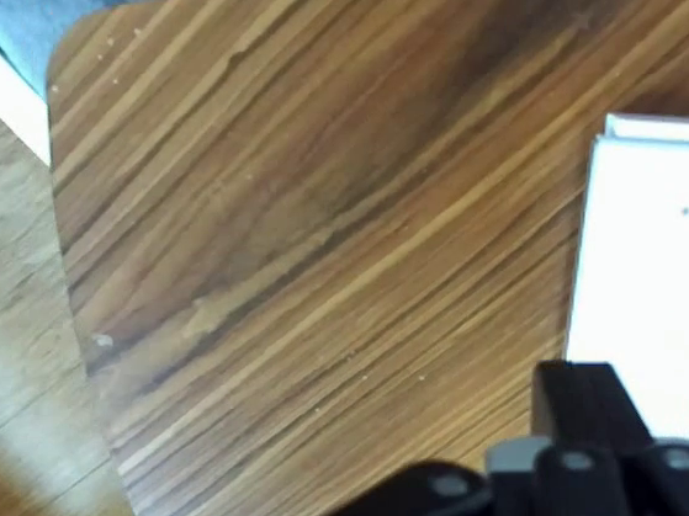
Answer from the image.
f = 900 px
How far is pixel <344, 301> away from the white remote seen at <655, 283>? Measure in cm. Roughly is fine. 9cm
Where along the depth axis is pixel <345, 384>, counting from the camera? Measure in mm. 291mm
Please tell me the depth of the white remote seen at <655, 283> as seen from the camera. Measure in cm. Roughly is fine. 26cm
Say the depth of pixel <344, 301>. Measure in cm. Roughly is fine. 28cm
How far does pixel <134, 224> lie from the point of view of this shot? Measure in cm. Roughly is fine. 28cm
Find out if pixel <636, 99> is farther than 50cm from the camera no
